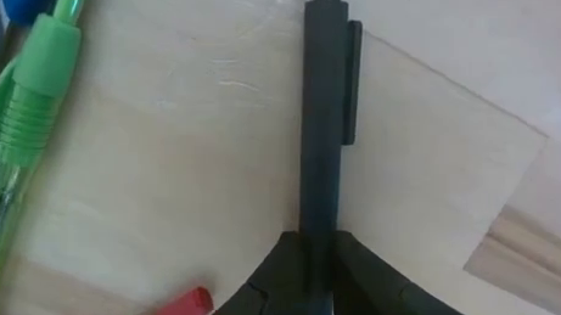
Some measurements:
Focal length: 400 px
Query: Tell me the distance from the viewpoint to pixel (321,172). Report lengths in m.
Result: Around 0.095 m
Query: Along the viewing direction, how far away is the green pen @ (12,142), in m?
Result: Around 0.090 m
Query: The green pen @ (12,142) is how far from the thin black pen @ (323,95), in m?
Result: Around 0.073 m
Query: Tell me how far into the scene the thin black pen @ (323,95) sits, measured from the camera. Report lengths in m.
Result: Around 0.092 m
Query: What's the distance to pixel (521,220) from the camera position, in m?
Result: Around 0.107 m
